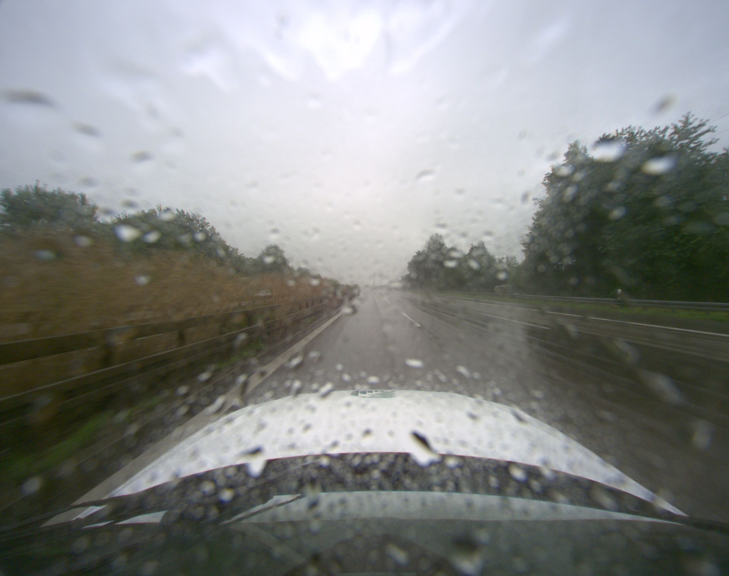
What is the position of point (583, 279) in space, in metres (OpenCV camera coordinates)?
(25.94, -0.77, 33.15)

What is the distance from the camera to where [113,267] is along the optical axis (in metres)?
3.64

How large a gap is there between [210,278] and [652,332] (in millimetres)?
12673

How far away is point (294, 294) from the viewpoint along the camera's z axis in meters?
12.3

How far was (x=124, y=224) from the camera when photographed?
38994 millimetres

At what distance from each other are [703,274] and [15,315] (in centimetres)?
3247

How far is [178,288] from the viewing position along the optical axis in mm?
4586

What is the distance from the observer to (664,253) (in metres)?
18.5

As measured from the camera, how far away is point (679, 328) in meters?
9.23

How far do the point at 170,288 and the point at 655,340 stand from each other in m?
11.3

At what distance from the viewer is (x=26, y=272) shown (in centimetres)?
284

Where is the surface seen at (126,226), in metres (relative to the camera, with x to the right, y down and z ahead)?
(-33.64, -8.15, 37.79)

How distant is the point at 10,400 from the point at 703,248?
31.7 metres

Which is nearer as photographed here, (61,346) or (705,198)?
(61,346)

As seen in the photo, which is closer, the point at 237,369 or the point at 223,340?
the point at 237,369

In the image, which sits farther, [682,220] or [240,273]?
[682,220]

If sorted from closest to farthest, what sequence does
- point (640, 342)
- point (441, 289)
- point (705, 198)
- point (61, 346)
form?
point (61, 346)
point (640, 342)
point (705, 198)
point (441, 289)

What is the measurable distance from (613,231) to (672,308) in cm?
1067

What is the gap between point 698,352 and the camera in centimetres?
592

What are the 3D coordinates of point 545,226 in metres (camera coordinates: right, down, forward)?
(18.52, -6.19, 28.66)

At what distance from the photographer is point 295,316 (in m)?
7.90

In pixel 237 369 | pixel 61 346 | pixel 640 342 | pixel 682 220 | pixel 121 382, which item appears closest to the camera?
pixel 61 346

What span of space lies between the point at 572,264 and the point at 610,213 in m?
9.72
